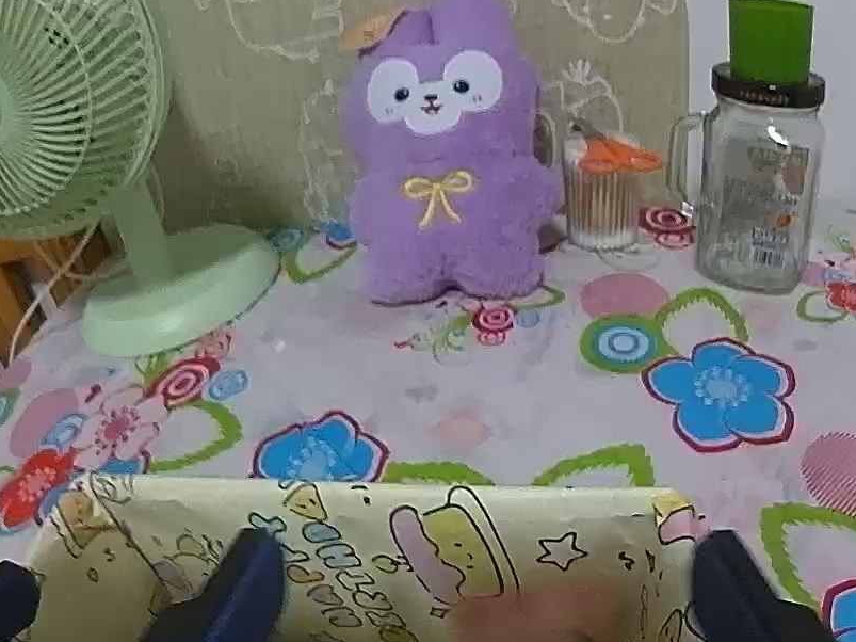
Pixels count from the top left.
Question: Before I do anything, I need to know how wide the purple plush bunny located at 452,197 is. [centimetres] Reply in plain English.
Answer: For the purple plush bunny located at 452,197, the width is 12 cm.

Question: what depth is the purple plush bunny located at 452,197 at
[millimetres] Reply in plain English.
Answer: Along the camera's viewing axis, the purple plush bunny located at 452,197 is 397 mm out.

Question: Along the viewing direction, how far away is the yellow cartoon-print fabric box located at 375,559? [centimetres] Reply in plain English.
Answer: The yellow cartoon-print fabric box located at 375,559 lies at roughly 19 cm from the camera.

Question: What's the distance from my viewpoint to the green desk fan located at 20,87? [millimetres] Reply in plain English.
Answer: The camera is separated from the green desk fan located at 20,87 by 266 mm.

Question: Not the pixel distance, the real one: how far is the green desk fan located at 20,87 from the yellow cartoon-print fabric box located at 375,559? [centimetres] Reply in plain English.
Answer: The straight-line distance between the green desk fan located at 20,87 and the yellow cartoon-print fabric box located at 375,559 is 31 cm.

